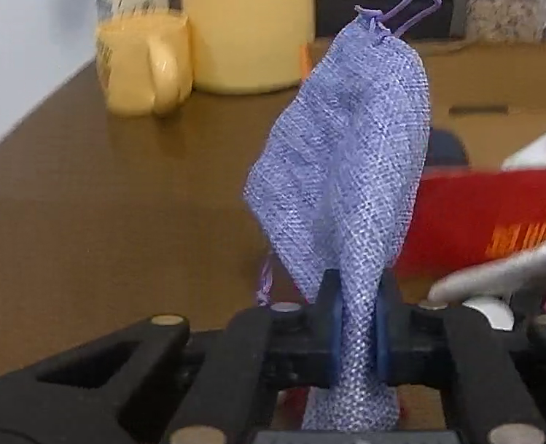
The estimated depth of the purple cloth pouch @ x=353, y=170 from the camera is 14 cm.
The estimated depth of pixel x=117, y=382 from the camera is 8 cm.
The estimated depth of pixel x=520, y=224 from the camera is 27 cm.
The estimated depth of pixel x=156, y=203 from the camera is 38 cm.
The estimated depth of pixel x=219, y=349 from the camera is 9 cm.
